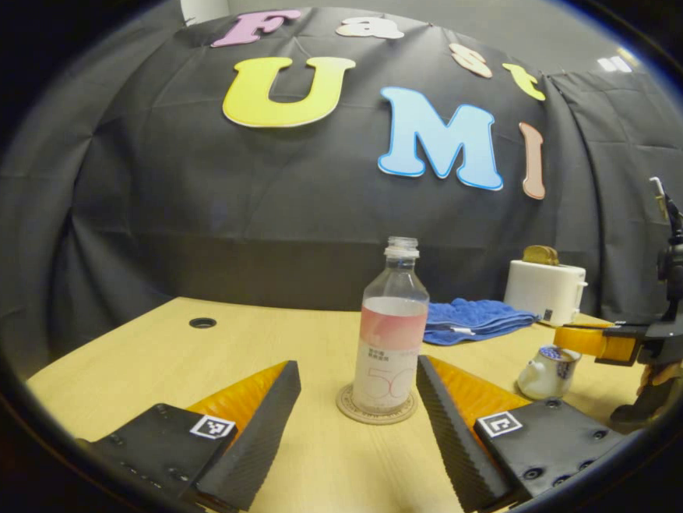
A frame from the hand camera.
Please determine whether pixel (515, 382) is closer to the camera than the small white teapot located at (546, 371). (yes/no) no
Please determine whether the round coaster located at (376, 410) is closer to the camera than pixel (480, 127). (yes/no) yes
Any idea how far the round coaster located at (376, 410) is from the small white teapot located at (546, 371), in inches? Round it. about 9 inches
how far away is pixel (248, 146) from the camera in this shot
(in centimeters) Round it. about 54 centimeters
